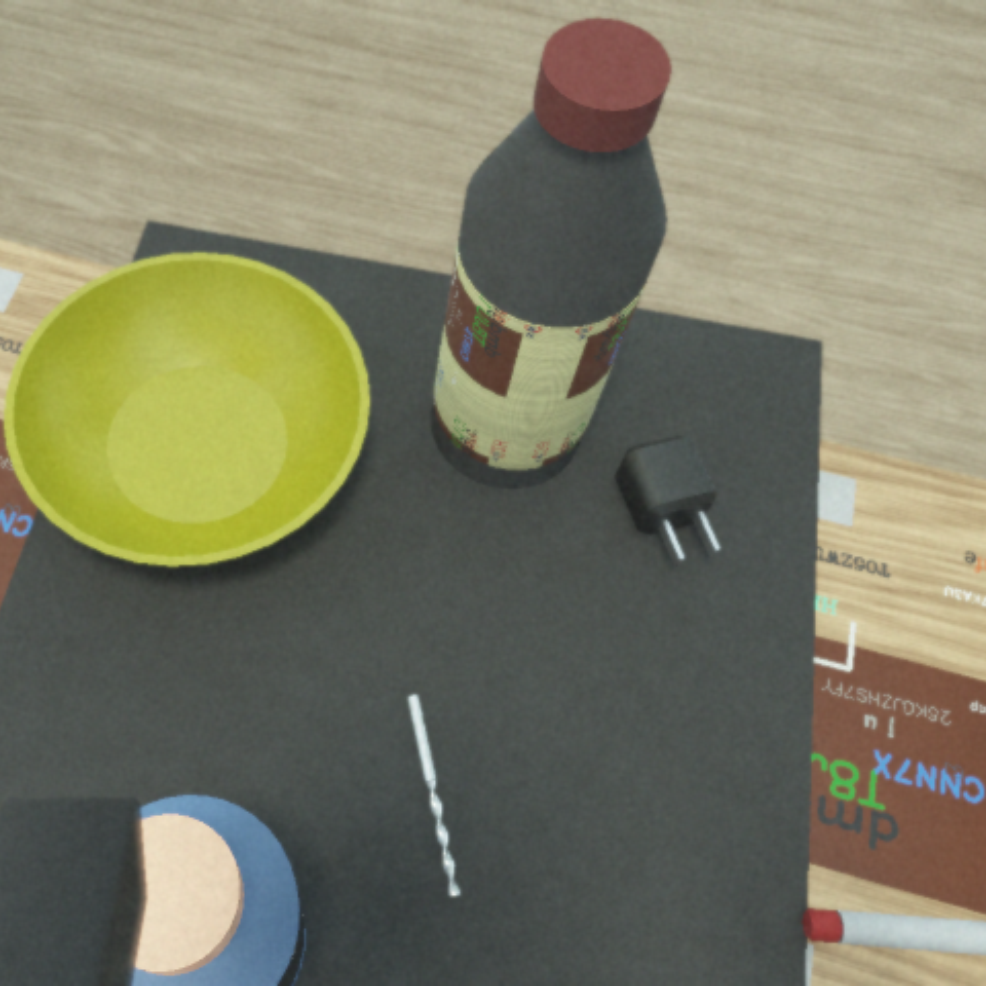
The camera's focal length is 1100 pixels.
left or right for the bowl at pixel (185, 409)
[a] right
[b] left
b
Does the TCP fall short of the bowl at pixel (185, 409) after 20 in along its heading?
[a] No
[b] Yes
a
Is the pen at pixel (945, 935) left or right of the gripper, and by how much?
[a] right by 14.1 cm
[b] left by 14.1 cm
a
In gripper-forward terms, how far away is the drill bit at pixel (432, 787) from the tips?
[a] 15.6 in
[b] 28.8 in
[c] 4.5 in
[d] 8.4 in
d
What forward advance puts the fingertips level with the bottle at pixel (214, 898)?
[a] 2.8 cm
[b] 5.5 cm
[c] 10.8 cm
c
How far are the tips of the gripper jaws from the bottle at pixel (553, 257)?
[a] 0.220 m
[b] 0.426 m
a
